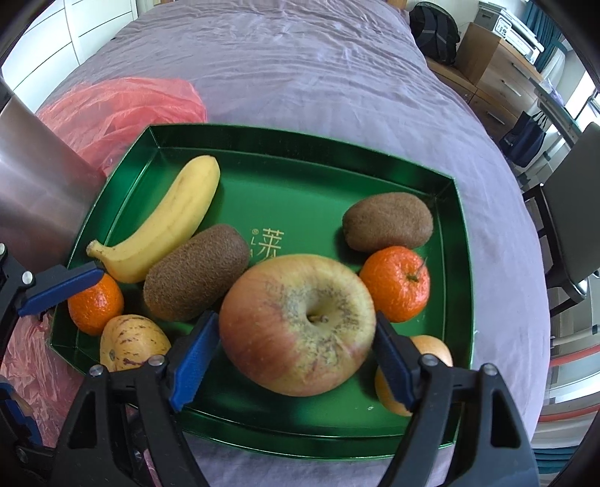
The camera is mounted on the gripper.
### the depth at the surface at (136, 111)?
about 16.1 cm

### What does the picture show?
A robot gripper is positioned around an apple above a shiny green tray of assorted fruit on a bed.

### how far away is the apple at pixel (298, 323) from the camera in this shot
about 8.4 cm

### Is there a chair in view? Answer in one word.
Yes

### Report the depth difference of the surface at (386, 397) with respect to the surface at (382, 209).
about -3.4 cm

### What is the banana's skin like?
It is smooth and yellow with a few small dark marks.

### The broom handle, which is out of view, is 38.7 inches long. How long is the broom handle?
38.7 inches

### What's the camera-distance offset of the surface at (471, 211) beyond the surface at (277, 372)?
about 10.4 cm

